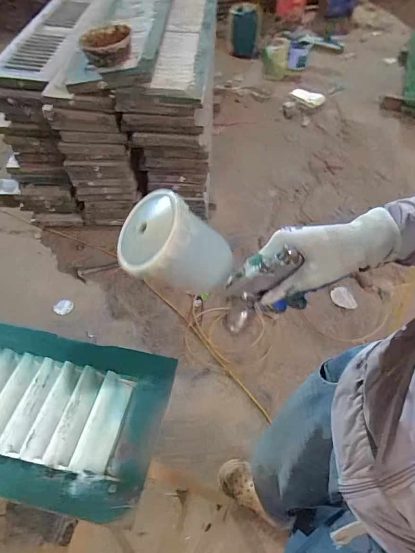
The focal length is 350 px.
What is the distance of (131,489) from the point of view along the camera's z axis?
507mm

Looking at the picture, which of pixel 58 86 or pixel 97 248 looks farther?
pixel 97 248

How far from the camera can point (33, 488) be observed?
50.0cm

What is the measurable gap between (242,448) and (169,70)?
148.6cm

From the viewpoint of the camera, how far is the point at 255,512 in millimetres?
1100

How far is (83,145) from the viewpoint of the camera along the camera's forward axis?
1.579 metres

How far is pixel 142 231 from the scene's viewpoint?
34.8cm

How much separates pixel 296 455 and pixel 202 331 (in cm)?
103.5

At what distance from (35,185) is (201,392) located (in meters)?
1.406

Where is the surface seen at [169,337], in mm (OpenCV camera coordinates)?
(-174, 280, 1576)

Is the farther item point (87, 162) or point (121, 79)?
point (87, 162)

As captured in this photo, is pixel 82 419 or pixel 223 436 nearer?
pixel 82 419

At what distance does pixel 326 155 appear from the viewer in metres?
2.403

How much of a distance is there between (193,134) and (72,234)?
886 mm

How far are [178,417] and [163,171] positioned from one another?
111.7 cm

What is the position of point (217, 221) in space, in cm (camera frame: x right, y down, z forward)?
(5.7, -30.8, 206.5)

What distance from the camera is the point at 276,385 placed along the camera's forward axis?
139.4 cm

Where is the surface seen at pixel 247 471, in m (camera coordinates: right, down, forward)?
(0.133, 0.654, 1.127)

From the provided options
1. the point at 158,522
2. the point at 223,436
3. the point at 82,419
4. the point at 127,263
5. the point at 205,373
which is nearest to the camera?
the point at 127,263

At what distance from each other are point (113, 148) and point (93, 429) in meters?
1.320

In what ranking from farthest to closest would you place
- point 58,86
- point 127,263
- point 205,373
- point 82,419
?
point 58,86, point 205,373, point 82,419, point 127,263

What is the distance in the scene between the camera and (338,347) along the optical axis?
62.84 inches

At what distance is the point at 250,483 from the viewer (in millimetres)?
1087
